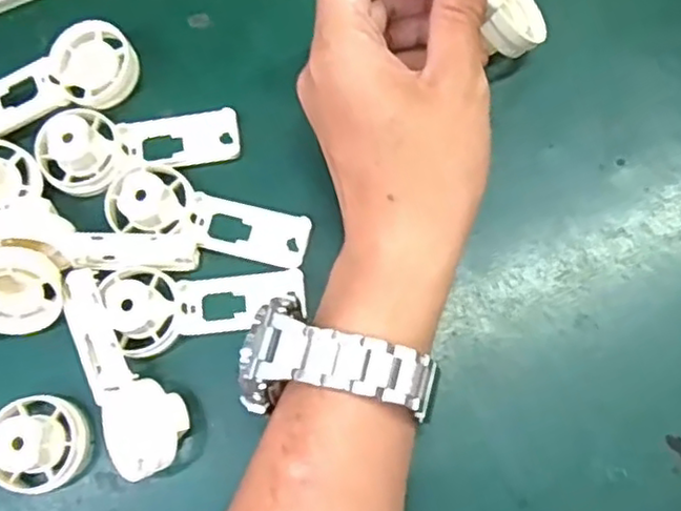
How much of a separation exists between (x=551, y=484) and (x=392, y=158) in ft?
0.517

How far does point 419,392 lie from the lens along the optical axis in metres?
0.259

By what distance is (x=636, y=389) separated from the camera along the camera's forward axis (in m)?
0.313

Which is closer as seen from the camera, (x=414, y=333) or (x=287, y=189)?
(x=414, y=333)

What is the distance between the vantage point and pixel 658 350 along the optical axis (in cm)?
31.7

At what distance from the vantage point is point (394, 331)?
0.264m

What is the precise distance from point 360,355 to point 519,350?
96 mm

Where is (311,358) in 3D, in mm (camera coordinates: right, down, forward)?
(-11, 38, 263)

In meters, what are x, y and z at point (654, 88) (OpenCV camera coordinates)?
(0.155, -0.082, 0.347)

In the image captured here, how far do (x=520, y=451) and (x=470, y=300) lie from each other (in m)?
0.069

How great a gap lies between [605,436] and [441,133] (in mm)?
153

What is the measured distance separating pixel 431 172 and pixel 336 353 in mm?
77

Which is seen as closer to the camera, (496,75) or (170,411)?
(170,411)

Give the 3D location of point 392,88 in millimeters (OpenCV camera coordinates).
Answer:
(20, -64, 269)

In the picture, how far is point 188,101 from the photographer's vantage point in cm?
35.2

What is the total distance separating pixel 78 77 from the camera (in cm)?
34.0

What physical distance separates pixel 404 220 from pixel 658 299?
0.136 m

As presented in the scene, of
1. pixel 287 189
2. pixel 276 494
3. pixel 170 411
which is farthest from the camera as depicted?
pixel 287 189

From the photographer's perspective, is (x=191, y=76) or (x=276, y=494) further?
(x=191, y=76)

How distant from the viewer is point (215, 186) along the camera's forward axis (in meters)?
0.339

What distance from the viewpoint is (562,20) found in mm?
355

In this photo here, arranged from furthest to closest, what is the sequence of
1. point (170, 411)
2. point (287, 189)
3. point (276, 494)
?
point (287, 189), point (170, 411), point (276, 494)

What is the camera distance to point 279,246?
0.331 metres
